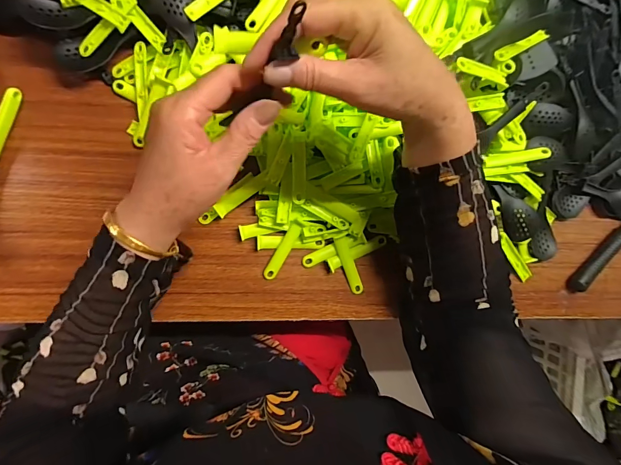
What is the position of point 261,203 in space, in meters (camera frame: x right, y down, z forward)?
(-0.054, -0.031, 0.388)

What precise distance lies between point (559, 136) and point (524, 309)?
0.210 m

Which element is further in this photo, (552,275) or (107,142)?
(552,275)

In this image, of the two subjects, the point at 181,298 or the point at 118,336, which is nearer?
the point at 118,336

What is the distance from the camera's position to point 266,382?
0.426m

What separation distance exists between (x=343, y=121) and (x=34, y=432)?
0.384 metres

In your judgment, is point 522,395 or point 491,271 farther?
point 491,271

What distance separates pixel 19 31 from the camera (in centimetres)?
35.0

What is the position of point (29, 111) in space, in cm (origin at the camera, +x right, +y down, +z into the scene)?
(-28.9, -12.5, 36.3)

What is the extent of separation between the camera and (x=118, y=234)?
26.3cm

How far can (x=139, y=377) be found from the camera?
0.446m

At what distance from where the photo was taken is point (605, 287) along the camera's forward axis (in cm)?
46.6

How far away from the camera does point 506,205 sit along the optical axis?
42.6 cm

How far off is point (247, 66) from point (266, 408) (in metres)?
0.281

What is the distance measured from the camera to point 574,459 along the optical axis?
23.3cm

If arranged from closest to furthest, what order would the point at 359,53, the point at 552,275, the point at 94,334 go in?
1. the point at 359,53
2. the point at 94,334
3. the point at 552,275

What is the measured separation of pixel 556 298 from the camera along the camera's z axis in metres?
0.460

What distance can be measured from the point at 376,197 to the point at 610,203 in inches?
12.10

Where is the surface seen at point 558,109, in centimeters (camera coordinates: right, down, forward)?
(27.8, -13.8, 41.0)

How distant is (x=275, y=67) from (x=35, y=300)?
340 millimetres

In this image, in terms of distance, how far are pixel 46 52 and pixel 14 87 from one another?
1.85 inches

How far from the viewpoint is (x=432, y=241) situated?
327 millimetres

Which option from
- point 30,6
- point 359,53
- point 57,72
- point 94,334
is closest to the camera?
point 359,53
